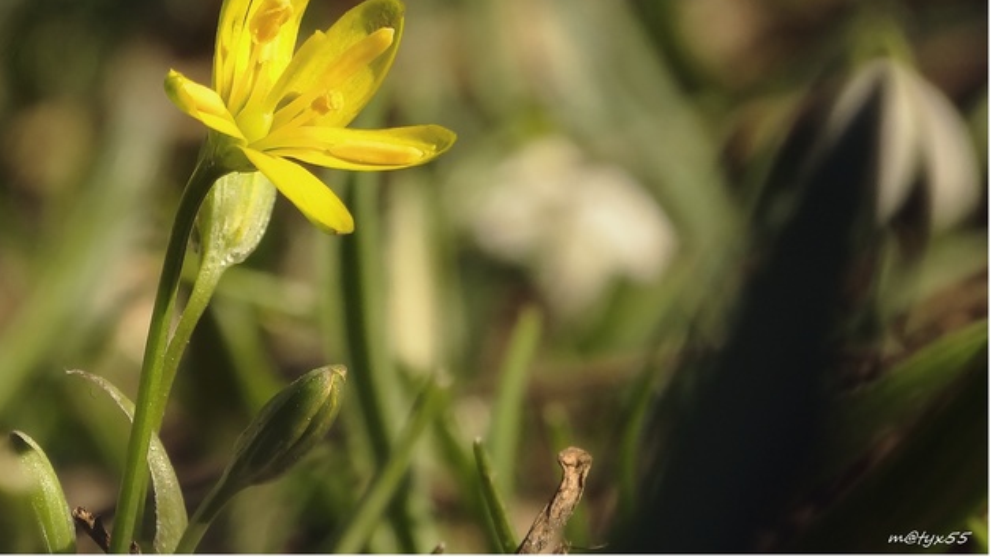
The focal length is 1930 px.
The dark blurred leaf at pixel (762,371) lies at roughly 17.2cm from the camera.
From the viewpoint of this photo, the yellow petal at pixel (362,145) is 14.4cm away.
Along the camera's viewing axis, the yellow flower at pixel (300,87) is 14.9cm out.
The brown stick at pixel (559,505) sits 16.0cm from the camera.
